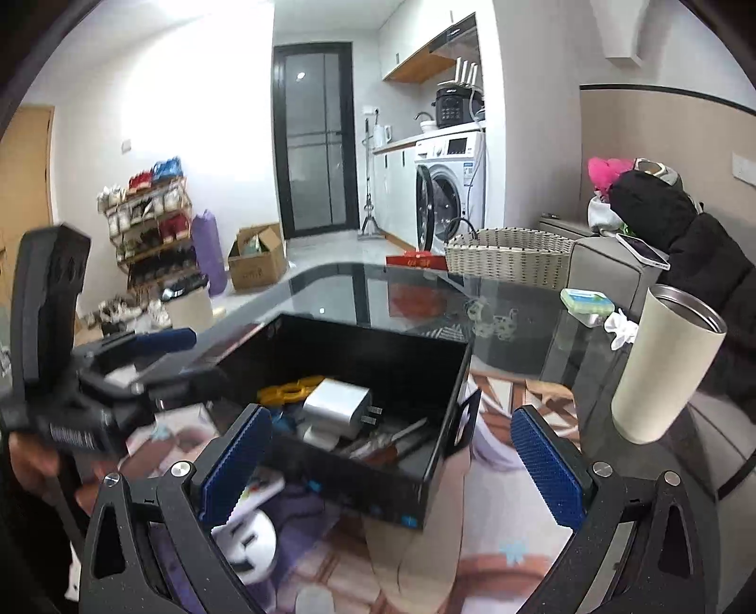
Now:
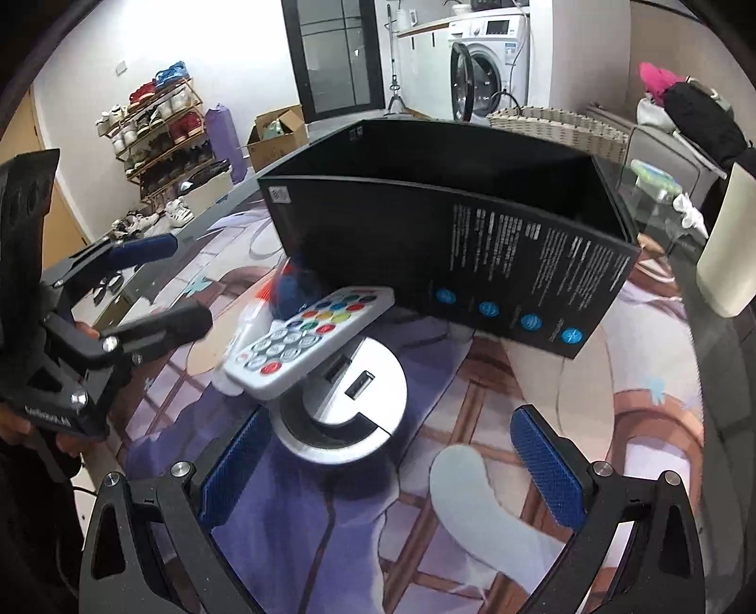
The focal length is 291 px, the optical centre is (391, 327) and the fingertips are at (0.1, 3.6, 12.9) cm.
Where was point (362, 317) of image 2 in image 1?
[257, 497]
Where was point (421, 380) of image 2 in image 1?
[296, 541]
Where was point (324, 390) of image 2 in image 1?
[229, 540]
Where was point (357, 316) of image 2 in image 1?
[254, 495]
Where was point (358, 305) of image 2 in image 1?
[257, 487]
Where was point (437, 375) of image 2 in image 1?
[307, 539]
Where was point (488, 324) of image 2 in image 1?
[351, 506]
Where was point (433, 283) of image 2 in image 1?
[305, 476]
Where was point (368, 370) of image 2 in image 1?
[255, 533]
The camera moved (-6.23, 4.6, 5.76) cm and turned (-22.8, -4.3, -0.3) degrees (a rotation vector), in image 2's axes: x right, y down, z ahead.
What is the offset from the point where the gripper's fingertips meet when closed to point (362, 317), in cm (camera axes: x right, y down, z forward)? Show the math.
In image 1: (257, 497)
Lens distortion: too large to triangulate
Depth by eye ≈ 12.6 cm
Right of the camera = (x - centre x) * depth / focal length = (362 - 391) * 12.6 / 291 = -1.3 cm
Down from the camera = (y - centre y) * depth / focal length = (317 - 327) * 12.6 / 291 = -0.4 cm
From the fingertips = (right, down, depth) - fingertips = (-1.3, -0.4, 12.6) - (0.1, 3.6, 12.9) = (-1.4, -4.0, -0.3) cm
Between the fingers? no
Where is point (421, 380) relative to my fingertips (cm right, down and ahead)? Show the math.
In image 1: (296, 541)
Lens distortion: too large to triangulate
Depth by eye ≈ 13.2 cm
Right of the camera = (x - centre x) * depth / focal length = (421 - 391) * 13.2 / 291 = 1.4 cm
Down from the camera = (y - centre y) * depth / focal length = (380 - 327) * 13.2 / 291 = 2.4 cm
From the fingertips = (right, down, depth) - fingertips = (1.4, 2.4, 13.2) - (0.1, 3.6, 12.9) = (1.3, -1.2, 0.3) cm
Between the fingers? maybe
